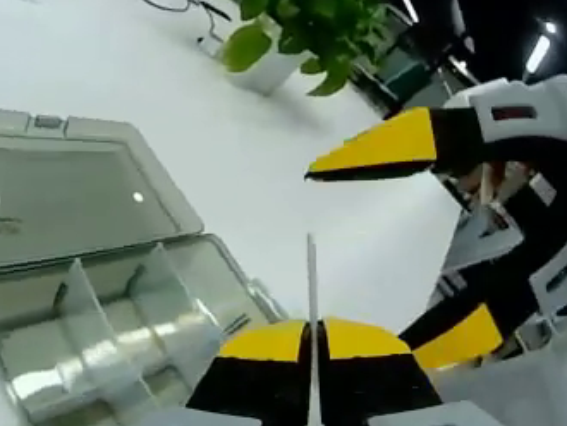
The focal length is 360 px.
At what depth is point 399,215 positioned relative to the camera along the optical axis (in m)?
0.758

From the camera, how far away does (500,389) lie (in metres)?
0.247

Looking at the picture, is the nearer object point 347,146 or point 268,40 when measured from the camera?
point 347,146

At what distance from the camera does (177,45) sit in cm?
54.3

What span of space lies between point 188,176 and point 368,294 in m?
0.249

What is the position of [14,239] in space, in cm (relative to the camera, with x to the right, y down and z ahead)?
(-13.6, 1.9, 14.7)

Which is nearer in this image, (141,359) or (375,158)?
(375,158)

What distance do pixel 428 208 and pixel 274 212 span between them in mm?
757

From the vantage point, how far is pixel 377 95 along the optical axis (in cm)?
202.4

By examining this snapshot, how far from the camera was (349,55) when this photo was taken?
0.582 meters

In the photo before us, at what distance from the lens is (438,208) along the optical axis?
1140 millimetres

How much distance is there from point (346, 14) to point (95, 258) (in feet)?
1.817

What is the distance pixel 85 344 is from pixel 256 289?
0.375 ft

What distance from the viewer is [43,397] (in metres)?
0.131

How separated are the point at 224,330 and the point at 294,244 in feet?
0.557

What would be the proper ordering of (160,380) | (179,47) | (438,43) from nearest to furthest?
(160,380)
(179,47)
(438,43)

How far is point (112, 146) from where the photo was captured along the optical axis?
0.251 meters

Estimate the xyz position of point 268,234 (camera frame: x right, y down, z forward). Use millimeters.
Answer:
(-15, 22, 372)

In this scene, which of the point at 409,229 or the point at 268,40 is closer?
the point at 268,40

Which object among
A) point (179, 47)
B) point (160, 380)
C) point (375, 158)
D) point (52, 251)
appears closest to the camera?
point (375, 158)

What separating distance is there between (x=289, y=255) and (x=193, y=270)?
0.148 metres

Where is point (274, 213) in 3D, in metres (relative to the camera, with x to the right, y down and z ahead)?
(-0.011, 0.001, 0.408)

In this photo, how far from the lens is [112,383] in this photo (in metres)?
0.165
